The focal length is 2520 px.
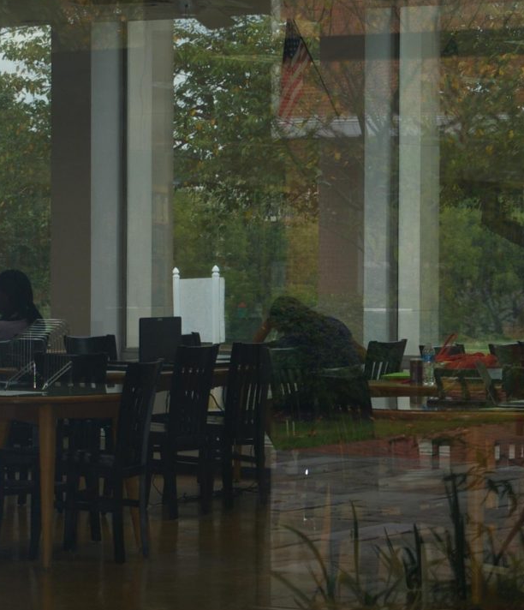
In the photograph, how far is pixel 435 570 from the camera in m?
6.96

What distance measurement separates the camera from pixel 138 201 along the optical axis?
11846mm

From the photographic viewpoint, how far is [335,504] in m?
9.74

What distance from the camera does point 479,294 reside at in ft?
48.4

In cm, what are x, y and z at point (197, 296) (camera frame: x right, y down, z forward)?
(-34, -5, 1343)

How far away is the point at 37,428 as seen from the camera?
936 centimetres

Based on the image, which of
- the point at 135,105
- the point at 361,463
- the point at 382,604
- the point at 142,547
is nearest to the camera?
the point at 382,604

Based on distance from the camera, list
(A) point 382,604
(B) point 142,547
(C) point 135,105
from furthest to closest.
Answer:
1. (C) point 135,105
2. (B) point 142,547
3. (A) point 382,604

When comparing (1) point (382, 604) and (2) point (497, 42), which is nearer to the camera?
(1) point (382, 604)

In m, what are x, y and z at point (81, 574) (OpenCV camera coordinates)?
(-0.55, 0.82, 7.72)

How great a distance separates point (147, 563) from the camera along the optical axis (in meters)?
8.01

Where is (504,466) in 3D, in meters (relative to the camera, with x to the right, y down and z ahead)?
(0.92, 0.61, 9.59)

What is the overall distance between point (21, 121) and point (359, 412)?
383 centimetres

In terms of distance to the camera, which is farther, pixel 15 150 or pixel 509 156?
pixel 509 156

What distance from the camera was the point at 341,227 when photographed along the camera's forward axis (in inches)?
574

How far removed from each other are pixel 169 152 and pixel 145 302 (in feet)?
5.84

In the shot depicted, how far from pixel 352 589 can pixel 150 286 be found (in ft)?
17.2

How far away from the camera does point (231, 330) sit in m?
13.2

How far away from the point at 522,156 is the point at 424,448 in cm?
388

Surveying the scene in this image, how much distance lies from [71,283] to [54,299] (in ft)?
0.99

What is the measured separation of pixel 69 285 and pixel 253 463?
1.49 metres

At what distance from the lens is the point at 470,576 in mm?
6817

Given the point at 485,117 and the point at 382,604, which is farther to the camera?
the point at 485,117
